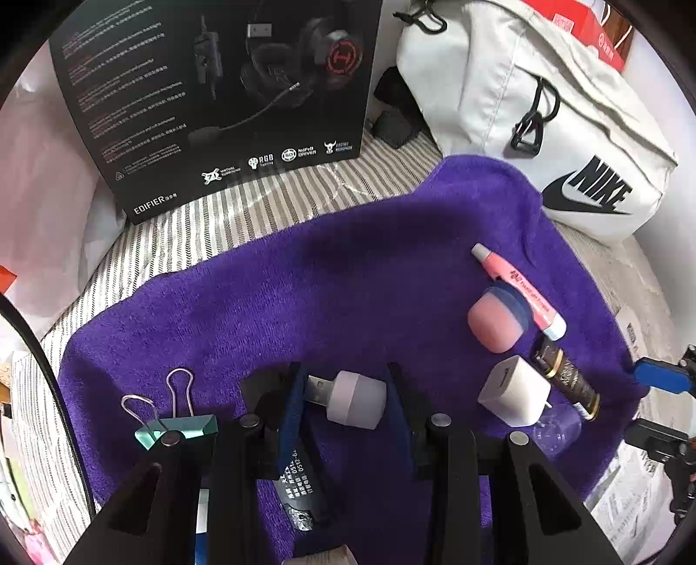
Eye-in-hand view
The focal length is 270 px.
1. How far is the white USB plug located at (355, 398) from me, looking through this camera?
10.3 cm
2. How far is pixel (271, 297) from me, looking through this camera?
13.4 cm
3. How far is pixel (296, 174) from me, looking through this camera?
19.9 cm
4. How far is pixel (392, 435) from me, looking through this camera?
11.6 cm
5. How far is pixel (376, 351) from me, looking through this camera?
13.4 cm
6. How far is pixel (553, 247) from me, looking through this camera?
15.1 cm
7. How far does the camera sit from pixel (543, 435)?
11.4 cm
8. In this image, is pixel (401, 315) over 7 cm away from the camera? Answer yes or no.
yes
